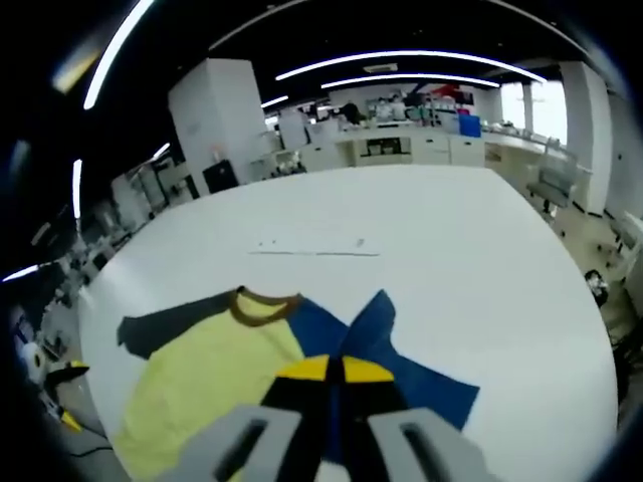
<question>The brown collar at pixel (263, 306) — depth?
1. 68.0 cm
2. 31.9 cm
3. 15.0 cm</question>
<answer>2</answer>
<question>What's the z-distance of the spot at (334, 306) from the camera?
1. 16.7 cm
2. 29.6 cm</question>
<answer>2</answer>
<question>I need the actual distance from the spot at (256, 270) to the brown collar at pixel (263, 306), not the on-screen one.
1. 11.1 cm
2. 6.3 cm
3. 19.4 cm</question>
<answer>1</answer>
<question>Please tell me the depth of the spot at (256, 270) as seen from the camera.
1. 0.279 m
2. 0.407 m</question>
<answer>2</answer>
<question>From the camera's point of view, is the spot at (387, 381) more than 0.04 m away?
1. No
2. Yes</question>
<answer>2</answer>
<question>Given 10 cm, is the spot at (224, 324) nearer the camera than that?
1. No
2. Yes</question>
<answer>1</answer>
